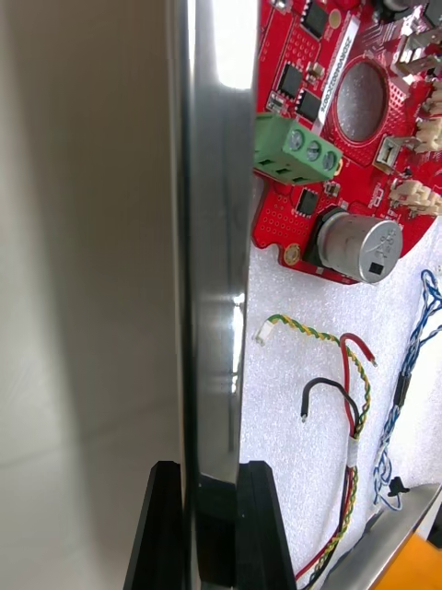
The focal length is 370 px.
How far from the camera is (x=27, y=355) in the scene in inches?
4.22

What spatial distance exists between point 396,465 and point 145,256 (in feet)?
1.009

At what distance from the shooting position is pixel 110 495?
0.144 metres

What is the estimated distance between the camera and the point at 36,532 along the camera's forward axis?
5.17 inches

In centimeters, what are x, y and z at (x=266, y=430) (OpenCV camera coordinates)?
(2.8, 7.1, 19.1)

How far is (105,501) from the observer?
0.144 m

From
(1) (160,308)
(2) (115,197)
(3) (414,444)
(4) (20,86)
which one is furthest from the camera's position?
(3) (414,444)

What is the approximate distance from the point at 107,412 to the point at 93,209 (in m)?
0.071

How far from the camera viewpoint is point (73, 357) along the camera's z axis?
0.115 metres

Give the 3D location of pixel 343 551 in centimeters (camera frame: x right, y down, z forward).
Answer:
(11.1, 22.0, 30.7)

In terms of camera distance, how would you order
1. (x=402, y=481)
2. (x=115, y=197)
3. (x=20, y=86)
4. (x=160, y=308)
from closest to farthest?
(x=20, y=86), (x=115, y=197), (x=160, y=308), (x=402, y=481)

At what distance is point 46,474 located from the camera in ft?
0.410

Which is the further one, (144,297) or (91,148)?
(144,297)

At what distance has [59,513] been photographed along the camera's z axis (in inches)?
5.20

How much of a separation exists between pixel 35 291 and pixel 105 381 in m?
0.040

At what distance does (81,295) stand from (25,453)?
0.057 m

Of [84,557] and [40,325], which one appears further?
[84,557]

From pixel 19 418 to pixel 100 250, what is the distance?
0.059 m

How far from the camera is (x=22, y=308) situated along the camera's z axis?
102 mm

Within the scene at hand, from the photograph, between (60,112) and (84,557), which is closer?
(60,112)

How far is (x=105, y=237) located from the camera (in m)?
0.107

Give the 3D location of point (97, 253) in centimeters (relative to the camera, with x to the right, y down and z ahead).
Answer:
(-3.4, -1.2, 10.8)
